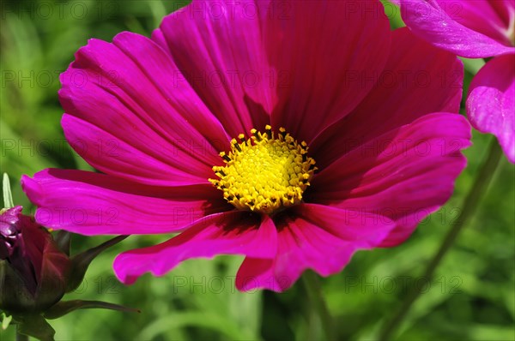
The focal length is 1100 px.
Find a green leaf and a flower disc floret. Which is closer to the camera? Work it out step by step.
Green leaf: at (82, 305), depth ≈ 15.4 cm
Flower disc floret: at (264, 171), depth ≈ 17.7 cm
Compare the depths: 15.4 < 17.7
Closer to the camera: green leaf
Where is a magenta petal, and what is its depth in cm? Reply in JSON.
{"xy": [116, 203], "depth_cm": 16.4}
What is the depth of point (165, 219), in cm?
16.8
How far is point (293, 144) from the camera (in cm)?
18.4
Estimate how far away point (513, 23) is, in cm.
18.4
